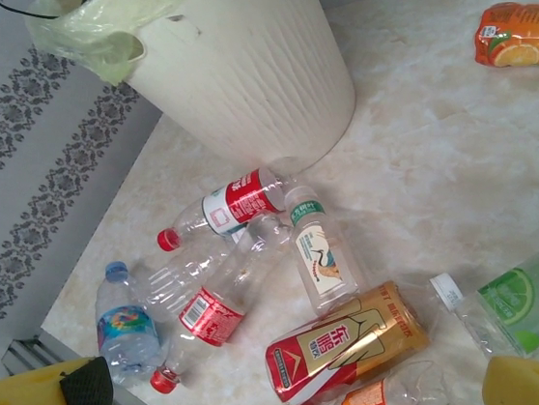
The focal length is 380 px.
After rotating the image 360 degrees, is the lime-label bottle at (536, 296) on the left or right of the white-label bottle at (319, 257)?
right
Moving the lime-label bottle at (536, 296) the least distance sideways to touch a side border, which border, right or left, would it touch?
right
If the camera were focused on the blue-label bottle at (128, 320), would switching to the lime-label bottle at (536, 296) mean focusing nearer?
yes
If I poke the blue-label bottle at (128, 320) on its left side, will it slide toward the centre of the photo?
yes
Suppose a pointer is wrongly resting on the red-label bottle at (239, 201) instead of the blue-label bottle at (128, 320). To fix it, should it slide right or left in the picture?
left
